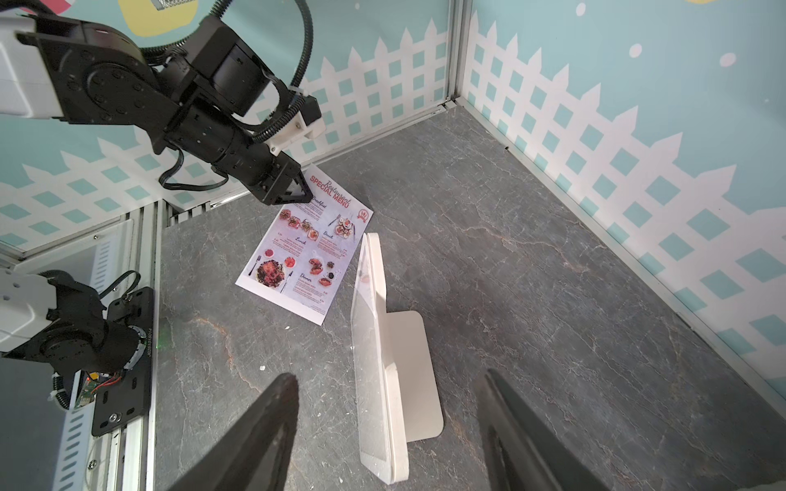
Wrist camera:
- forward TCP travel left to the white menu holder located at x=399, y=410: 5 centimeters.
